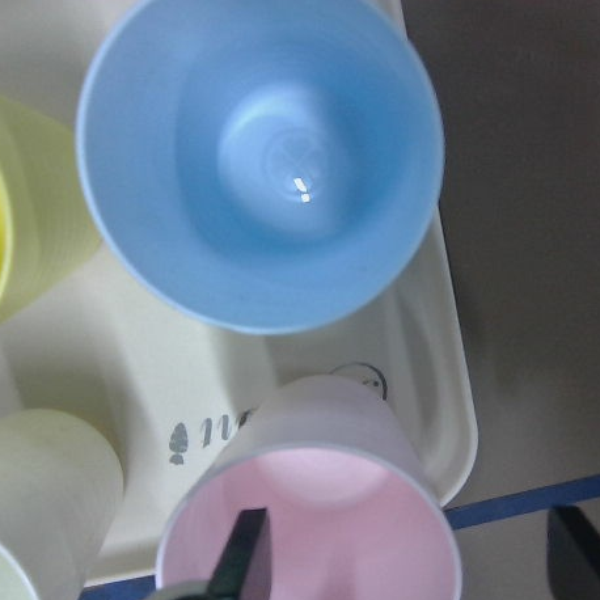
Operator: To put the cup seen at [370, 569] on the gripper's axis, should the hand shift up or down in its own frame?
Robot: down
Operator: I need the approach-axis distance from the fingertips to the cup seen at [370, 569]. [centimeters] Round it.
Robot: 5 cm
